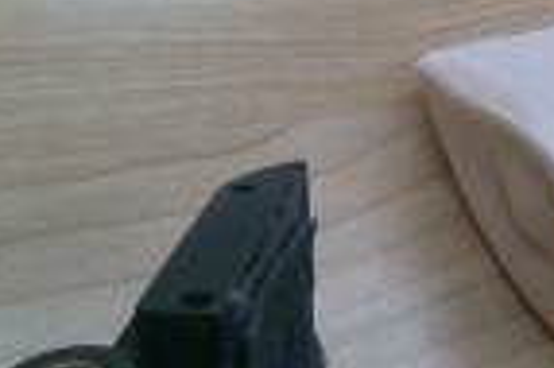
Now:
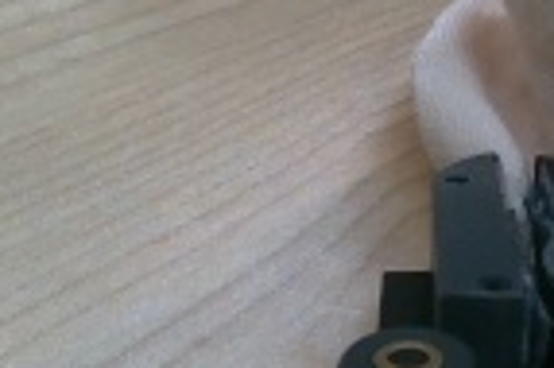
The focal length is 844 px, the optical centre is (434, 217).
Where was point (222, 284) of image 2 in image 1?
out of view
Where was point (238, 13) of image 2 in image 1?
out of view
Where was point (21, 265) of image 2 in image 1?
out of view
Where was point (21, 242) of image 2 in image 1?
out of view
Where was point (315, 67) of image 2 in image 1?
out of view
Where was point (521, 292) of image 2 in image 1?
moved
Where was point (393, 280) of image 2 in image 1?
on the gripper
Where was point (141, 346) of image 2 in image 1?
out of view
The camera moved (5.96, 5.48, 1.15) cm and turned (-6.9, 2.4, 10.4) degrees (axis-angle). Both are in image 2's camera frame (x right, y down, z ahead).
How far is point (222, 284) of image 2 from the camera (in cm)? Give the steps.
In image 1: out of view, so can't triangulate
Estimated depth: about 10.3 cm
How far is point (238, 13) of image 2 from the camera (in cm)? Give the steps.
In image 1: out of view, so can't triangulate
Estimated depth: about 12.3 cm
